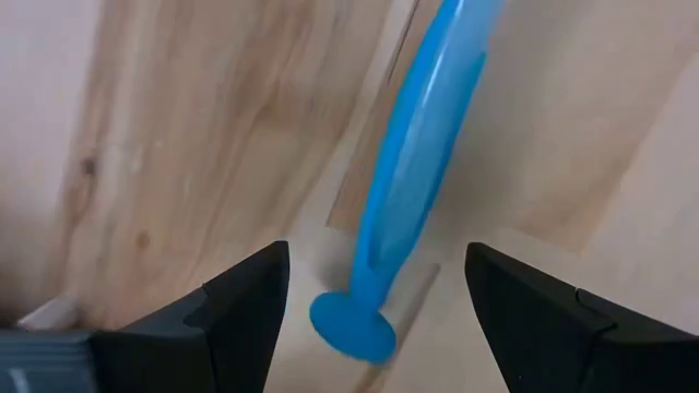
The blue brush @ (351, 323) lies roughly 22mm from the fingertips.
